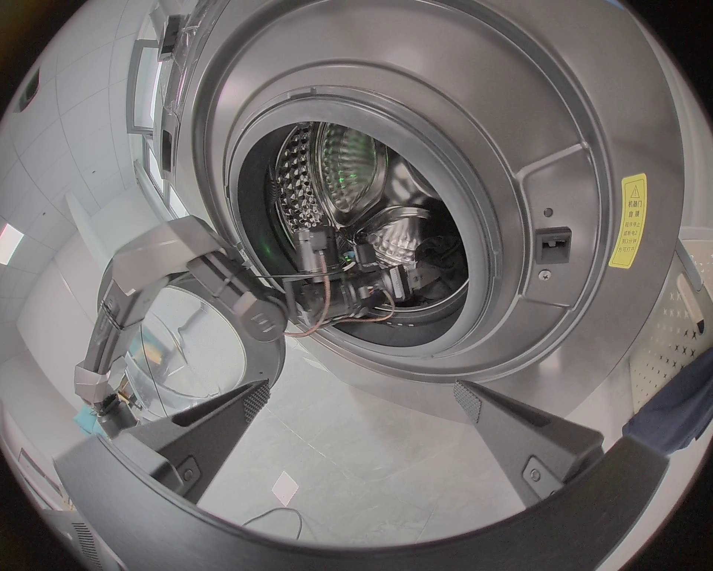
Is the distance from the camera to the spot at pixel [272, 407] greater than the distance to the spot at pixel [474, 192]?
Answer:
yes
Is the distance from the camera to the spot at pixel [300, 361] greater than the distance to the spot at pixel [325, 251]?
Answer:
yes
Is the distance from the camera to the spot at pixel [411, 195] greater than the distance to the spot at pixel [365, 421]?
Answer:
no
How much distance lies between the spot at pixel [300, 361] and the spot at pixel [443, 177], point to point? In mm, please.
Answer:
901 millimeters
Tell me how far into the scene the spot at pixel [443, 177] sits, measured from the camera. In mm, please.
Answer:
92 millimeters
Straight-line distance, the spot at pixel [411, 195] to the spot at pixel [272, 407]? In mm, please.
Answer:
890 millimeters
